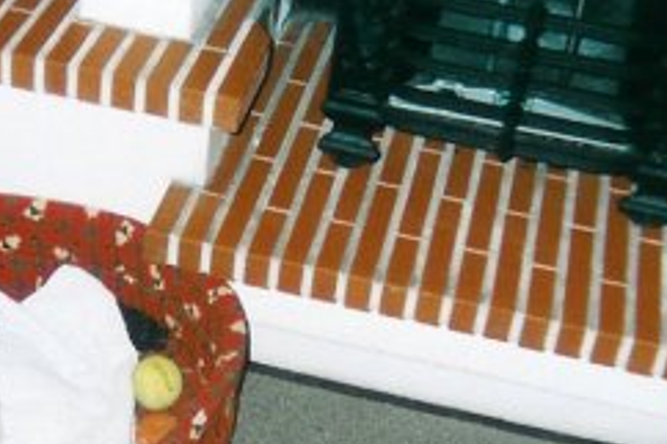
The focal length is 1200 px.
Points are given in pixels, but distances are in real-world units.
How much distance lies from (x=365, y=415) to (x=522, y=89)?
0.97 m

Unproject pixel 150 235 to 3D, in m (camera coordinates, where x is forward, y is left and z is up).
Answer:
(3.06, 0.47, -0.04)

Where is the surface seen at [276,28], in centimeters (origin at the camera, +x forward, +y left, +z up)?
(368, 18, 59)

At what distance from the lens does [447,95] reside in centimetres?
329

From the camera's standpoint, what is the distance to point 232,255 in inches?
119

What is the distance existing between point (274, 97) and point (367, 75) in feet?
1.24

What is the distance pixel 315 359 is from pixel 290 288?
0.50 m

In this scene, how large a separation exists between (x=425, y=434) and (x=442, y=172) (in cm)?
72

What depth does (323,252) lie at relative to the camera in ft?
9.99

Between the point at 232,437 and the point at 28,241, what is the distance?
79cm

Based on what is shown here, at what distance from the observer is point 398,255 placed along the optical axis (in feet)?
10.1

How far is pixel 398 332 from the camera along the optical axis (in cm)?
335

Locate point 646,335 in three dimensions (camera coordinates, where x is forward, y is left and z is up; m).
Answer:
(2.97, -0.73, -0.27)

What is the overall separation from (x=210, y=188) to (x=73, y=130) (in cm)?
41

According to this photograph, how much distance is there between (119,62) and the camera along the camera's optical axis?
3.02 meters

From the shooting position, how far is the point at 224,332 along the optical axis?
9.96 ft

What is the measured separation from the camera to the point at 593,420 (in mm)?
3435

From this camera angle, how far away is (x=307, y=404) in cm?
336
